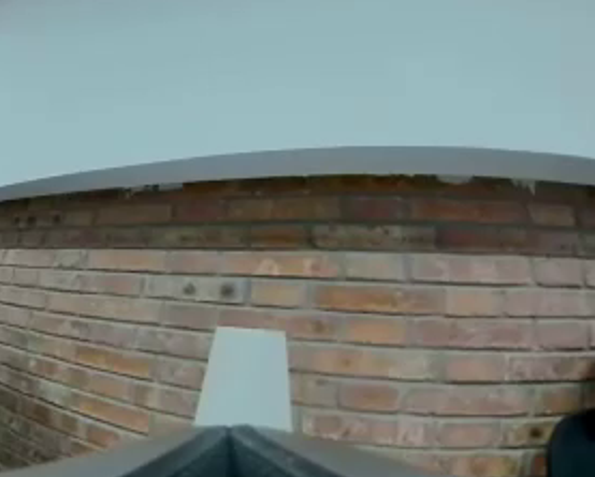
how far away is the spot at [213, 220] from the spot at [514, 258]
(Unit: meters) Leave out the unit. 0.592
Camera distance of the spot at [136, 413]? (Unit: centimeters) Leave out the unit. 55.9
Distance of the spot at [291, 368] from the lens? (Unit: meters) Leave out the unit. 0.564
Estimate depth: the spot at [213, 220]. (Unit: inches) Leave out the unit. 26.3
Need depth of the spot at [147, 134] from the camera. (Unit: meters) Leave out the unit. 0.587
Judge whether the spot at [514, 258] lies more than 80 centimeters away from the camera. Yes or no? No.
